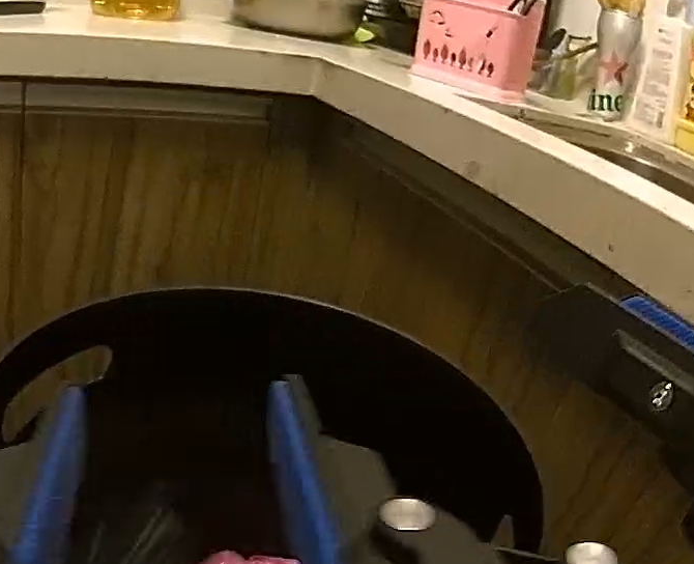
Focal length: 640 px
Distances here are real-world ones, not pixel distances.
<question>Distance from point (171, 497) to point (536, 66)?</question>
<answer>That's roughly 95.3 centimeters.</answer>
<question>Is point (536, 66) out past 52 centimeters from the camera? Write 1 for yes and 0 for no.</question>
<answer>1</answer>
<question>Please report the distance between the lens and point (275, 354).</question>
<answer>I'd say 33.2 centimeters.</answer>
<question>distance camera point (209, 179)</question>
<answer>Close to 74.4 centimeters.</answer>
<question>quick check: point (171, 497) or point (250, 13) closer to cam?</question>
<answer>It's point (171, 497).</answer>
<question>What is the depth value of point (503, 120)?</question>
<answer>Estimated at 54.1 centimeters.</answer>
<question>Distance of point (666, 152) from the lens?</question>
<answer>It's roughly 80.7 centimeters from the lens.</answer>
